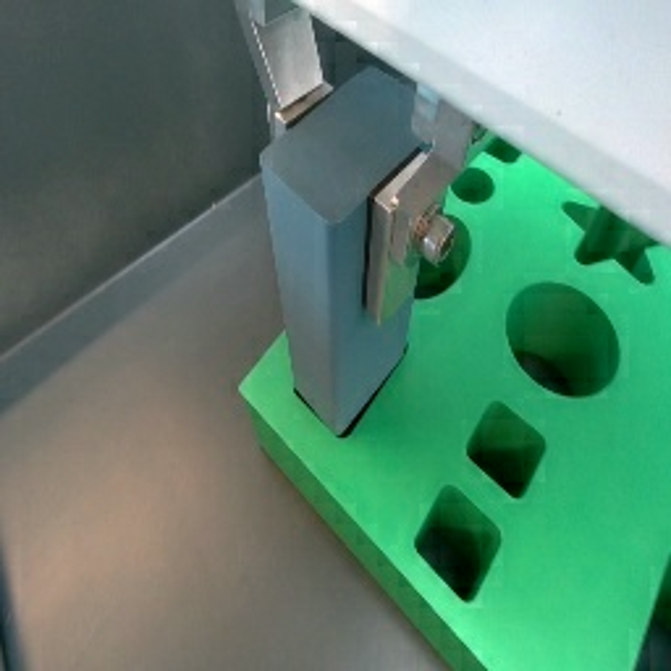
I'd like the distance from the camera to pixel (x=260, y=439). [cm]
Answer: 22.8 centimetres.
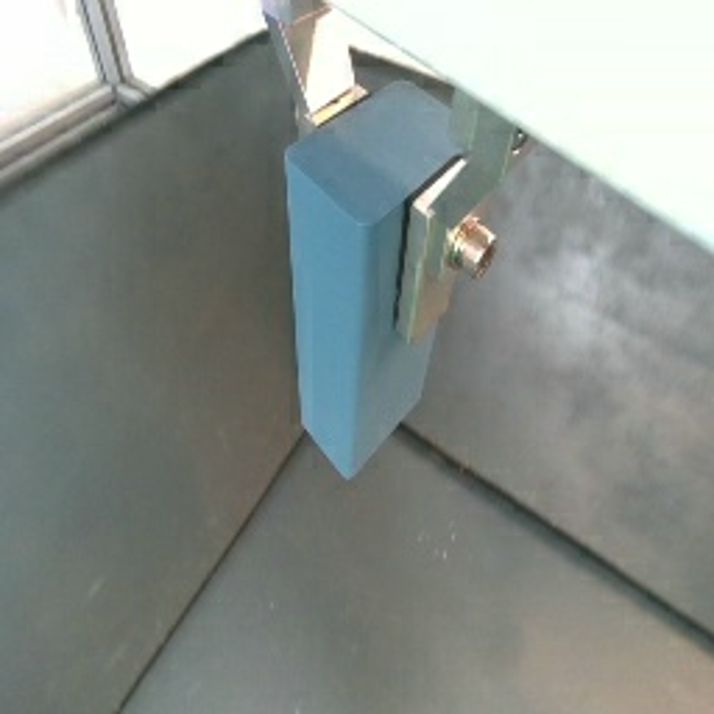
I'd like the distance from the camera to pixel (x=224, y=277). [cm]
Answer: 32.1 centimetres.
